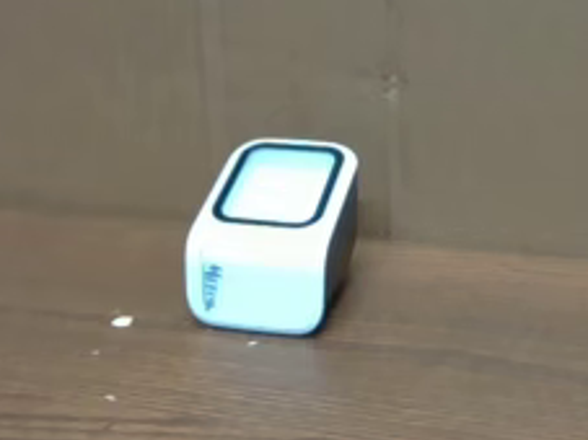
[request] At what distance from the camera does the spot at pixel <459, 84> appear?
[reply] 59.9 centimeters
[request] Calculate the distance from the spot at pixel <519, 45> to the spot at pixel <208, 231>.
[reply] 24.8 centimeters
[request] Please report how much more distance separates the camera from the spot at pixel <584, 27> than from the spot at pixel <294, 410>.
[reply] 10.7 centimeters
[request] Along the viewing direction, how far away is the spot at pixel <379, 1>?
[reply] 60.0 centimeters
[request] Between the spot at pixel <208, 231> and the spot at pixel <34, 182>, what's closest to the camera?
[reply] the spot at pixel <208, 231>
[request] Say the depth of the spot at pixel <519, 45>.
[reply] 57.4 centimeters
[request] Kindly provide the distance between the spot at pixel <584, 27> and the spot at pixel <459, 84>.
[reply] 9.4 centimeters
